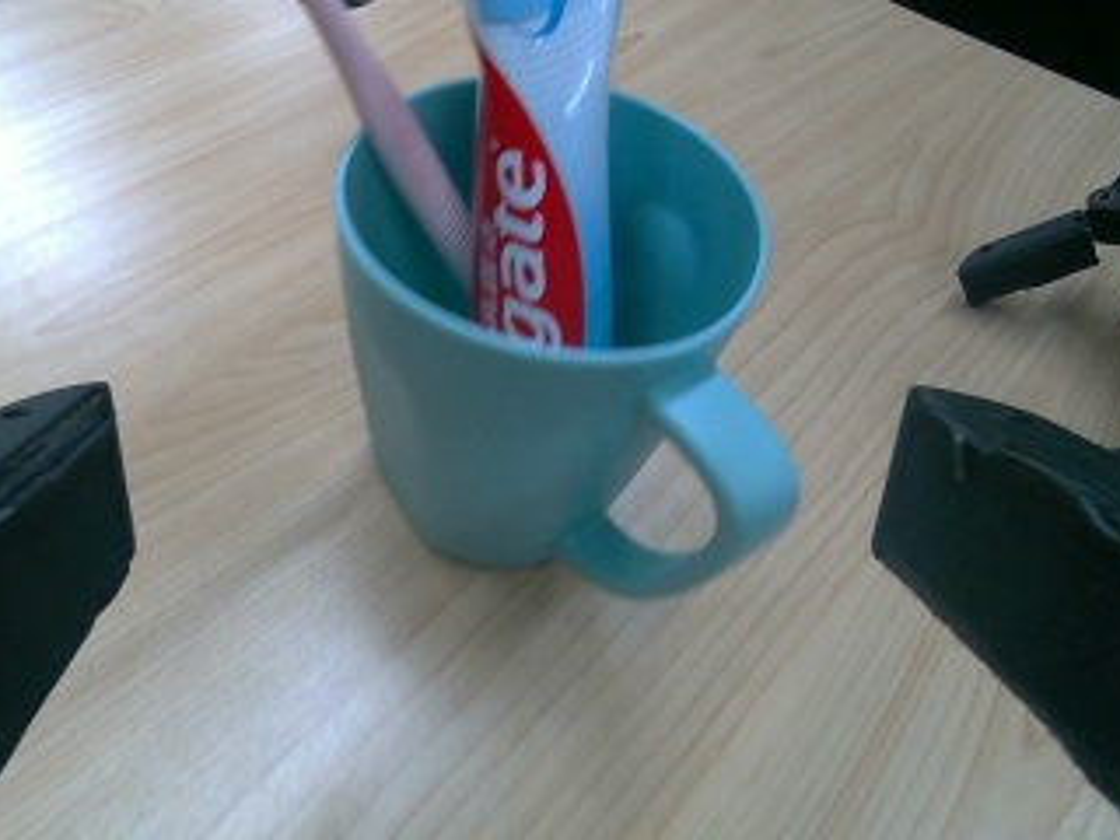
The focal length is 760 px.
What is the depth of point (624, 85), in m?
0.36
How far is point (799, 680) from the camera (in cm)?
20.1
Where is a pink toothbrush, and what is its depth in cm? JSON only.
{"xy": [390, 124], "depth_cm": 15.2}
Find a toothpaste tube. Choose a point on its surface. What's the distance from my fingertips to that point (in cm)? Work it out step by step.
Where the fingertips would meet: pixel (523, 434), depth ≈ 11.2 cm
Toothpaste tube: pixel (544, 40), depth ≈ 13.4 cm
Ahead = object depth − fingertip depth = 13.4 − 11.2 = 2.2 cm
Right of the fingertips ≈ 0.6 cm
Down from the fingertips ≈ -6.9 cm
Straight-line distance = √(ahead² + right² + down²) = √(2.2² + 0.6² + (-6.9)²) = 7.3 cm
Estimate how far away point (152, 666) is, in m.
0.19
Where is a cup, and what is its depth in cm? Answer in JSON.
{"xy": [519, 428], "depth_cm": 14.4}
